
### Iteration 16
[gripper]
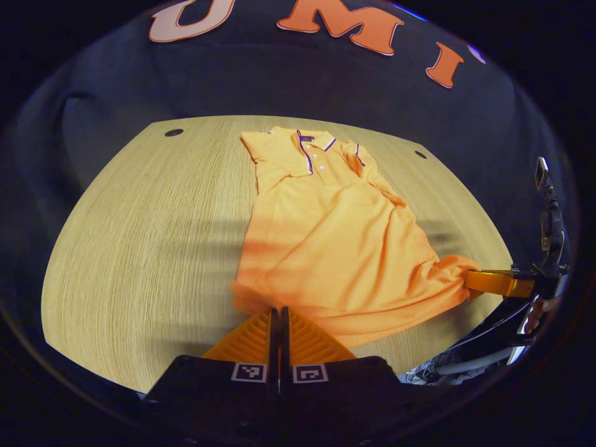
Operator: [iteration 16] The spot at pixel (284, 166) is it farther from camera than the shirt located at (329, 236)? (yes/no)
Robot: yes
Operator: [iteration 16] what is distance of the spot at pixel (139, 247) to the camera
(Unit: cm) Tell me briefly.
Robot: Around 20.8 cm.

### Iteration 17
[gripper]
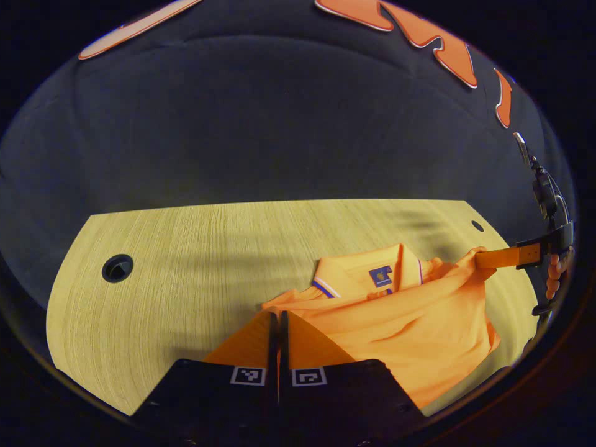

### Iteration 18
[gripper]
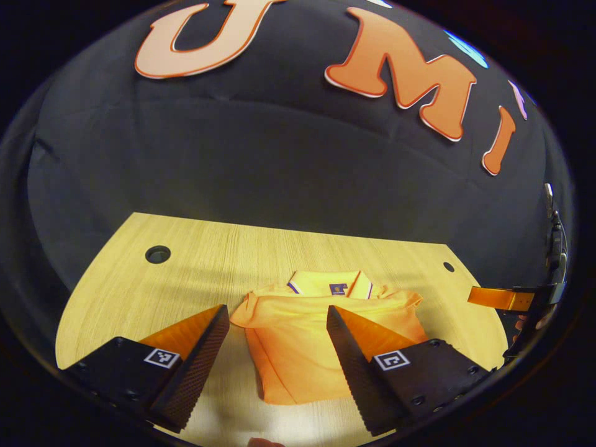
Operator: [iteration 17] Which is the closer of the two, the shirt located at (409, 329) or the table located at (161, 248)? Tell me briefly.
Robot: Going with the shirt.
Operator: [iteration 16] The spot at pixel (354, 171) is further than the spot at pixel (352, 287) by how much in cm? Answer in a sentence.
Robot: The spot at pixel (354, 171) sits 17.2 cm further back.
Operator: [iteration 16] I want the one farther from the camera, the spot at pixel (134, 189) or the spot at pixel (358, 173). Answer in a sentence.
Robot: The spot at pixel (358, 173) is farther.
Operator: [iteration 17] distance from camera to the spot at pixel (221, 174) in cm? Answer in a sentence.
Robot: The spot at pixel (221, 174) sits about 28.0 cm away.
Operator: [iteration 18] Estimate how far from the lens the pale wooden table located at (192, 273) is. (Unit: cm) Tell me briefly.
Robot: Around 30.7 cm.
